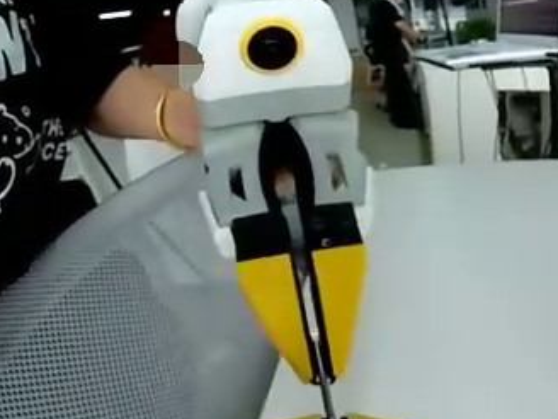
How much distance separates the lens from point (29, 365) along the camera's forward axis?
16.7cm

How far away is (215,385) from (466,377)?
0.623 ft

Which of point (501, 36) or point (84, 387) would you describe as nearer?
point (84, 387)

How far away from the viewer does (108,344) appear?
21.2cm

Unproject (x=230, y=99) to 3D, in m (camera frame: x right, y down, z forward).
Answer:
(-0.023, -0.052, 0.164)

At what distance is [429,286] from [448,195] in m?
0.190

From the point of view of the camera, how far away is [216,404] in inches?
9.87

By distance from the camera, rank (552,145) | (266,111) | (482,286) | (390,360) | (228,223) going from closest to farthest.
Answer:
(228,223)
(266,111)
(390,360)
(482,286)
(552,145)

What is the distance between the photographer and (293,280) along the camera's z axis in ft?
0.405

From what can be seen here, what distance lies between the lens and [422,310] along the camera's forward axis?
273 mm

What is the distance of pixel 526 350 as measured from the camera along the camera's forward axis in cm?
20.1

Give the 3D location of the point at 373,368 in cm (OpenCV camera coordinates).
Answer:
(6.7, 11.3, 23.5)

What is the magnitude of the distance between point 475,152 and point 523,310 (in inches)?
71.92

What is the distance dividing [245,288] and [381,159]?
269.3 cm

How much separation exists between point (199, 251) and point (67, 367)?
0.150 metres

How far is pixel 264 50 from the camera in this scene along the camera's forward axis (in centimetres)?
14.6

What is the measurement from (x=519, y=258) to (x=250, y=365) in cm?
27.2

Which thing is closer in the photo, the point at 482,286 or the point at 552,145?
the point at 482,286

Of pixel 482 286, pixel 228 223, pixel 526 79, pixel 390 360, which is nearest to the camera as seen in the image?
pixel 228 223

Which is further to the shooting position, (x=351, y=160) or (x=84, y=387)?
(x=84, y=387)

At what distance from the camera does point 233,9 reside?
0.448ft

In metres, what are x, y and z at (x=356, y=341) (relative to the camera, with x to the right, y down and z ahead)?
(0.060, 0.102, 0.264)

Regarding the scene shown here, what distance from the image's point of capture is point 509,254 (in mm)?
301
